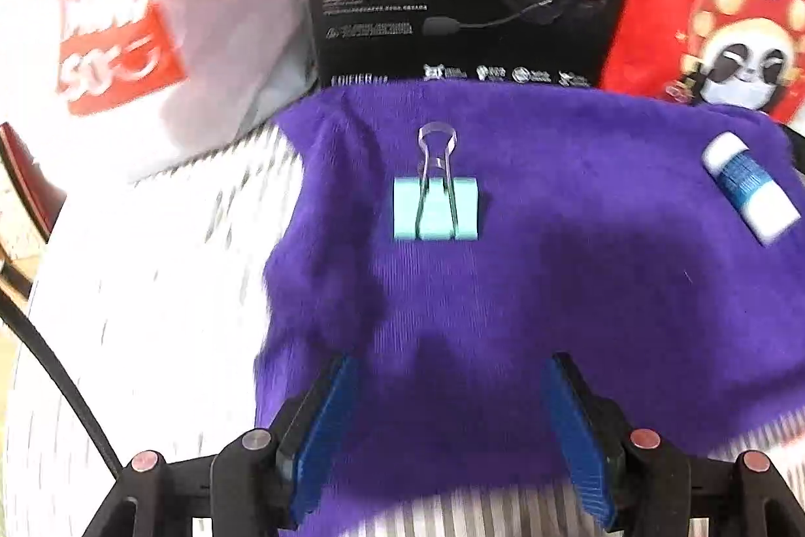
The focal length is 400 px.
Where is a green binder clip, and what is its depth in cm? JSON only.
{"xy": [432, 207], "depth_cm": 19.5}
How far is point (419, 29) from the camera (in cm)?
22.8
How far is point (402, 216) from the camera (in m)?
0.20
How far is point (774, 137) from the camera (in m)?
0.23
